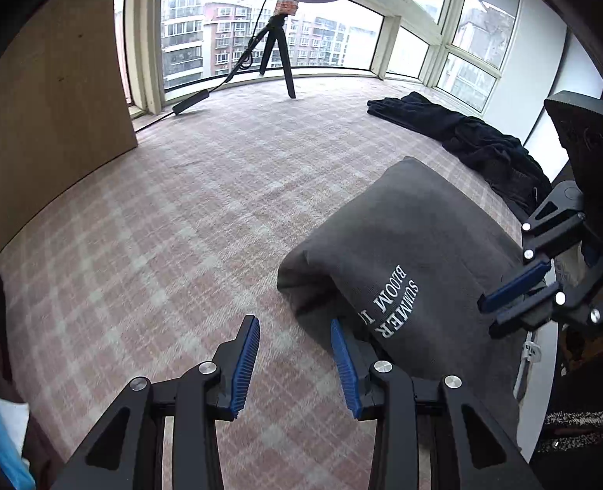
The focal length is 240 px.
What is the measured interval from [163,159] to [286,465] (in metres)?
0.343

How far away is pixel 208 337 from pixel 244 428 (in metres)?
0.068

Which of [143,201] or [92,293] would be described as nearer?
[92,293]

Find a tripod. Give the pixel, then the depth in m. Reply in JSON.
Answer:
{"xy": [285, 59], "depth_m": 0.371}

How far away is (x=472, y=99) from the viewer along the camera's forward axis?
1.055 metres

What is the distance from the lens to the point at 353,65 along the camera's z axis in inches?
28.40

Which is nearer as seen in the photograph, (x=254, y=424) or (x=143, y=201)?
(x=254, y=424)

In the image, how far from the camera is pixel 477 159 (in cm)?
35.8

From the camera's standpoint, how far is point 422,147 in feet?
1.283

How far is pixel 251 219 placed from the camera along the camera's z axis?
0.721 ft

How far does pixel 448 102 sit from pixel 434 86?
0.381 meters

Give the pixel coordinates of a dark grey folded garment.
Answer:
(408, 244)

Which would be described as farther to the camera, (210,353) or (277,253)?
(277,253)

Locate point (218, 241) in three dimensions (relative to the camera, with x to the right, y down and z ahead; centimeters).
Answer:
(-7.3, -0.4, 20.0)

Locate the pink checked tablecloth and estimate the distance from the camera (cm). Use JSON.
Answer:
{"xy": [191, 236], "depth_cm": 19.8}

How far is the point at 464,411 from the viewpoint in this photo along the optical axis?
0.162 feet

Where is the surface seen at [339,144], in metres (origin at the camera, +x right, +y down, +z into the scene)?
(0.058, -0.151, 0.335)

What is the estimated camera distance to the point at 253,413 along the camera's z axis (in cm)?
12.4

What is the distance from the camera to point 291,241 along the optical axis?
0.696 ft

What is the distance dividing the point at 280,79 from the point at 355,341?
658mm
